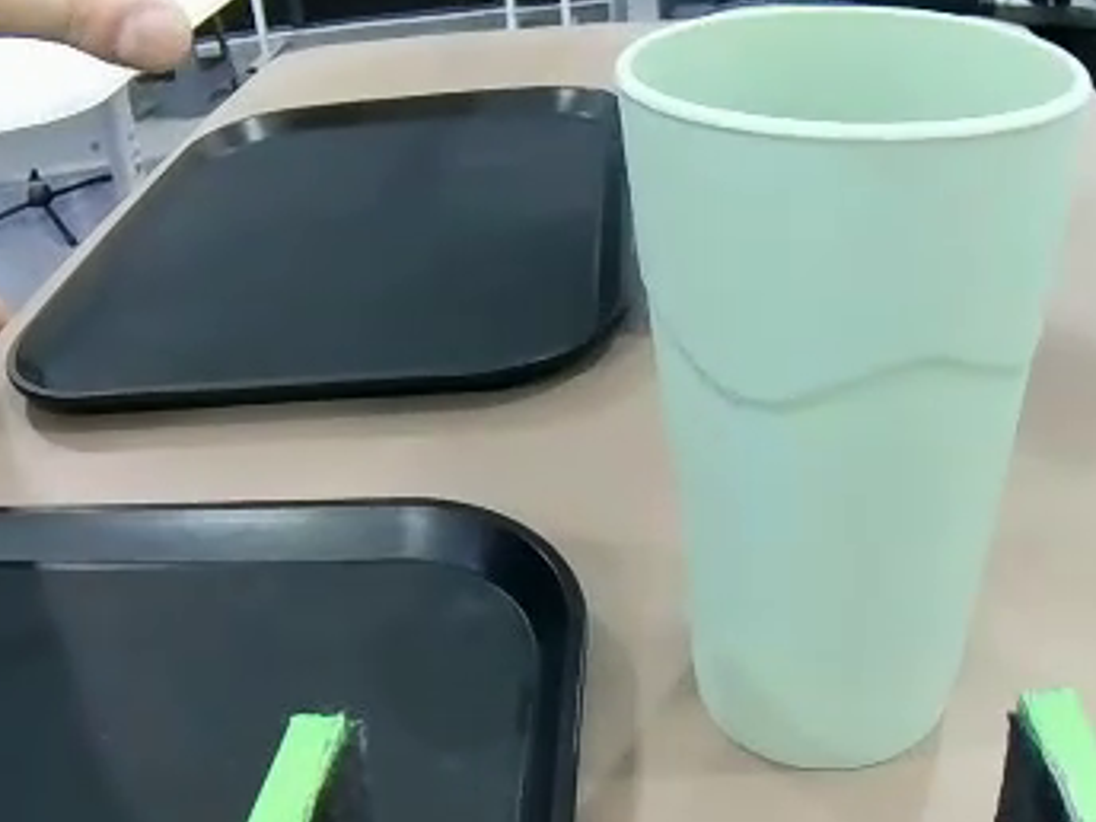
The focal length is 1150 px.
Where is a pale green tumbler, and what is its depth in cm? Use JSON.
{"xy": [849, 170], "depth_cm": 17.2}
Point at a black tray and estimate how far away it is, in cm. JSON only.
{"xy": [20, 712], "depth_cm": 26.8}
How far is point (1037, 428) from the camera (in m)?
0.378
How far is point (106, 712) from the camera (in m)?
0.270
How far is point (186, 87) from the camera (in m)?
3.693
